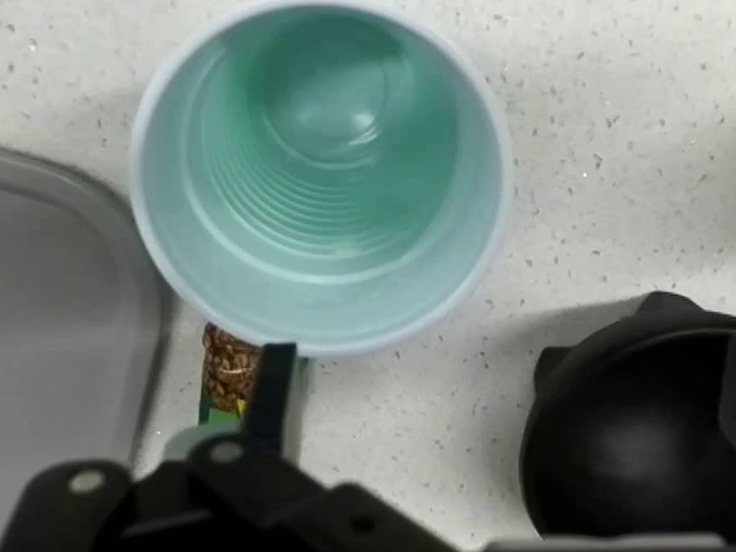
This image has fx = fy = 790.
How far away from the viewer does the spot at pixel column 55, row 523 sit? 3.8 inches
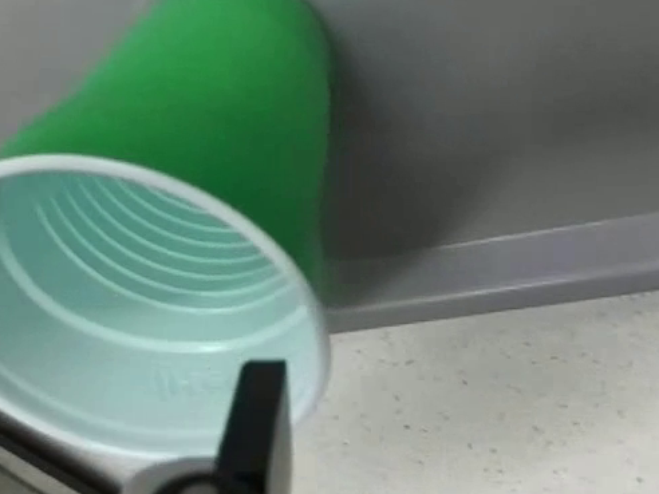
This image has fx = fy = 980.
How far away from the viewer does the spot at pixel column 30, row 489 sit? 16.8 inches
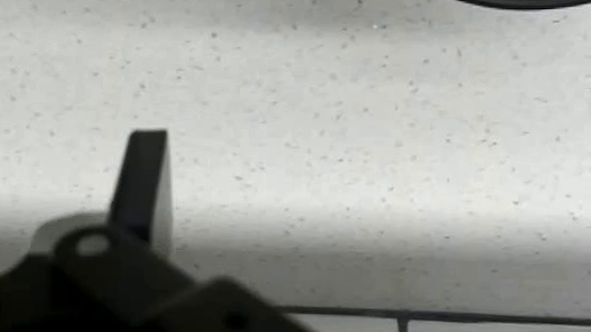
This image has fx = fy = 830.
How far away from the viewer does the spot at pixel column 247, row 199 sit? 16.3 inches
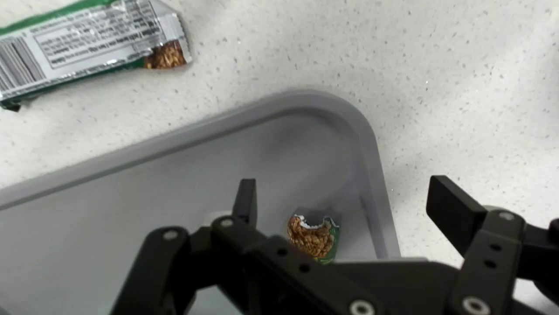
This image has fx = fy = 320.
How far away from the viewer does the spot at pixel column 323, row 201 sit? 10.9 inches
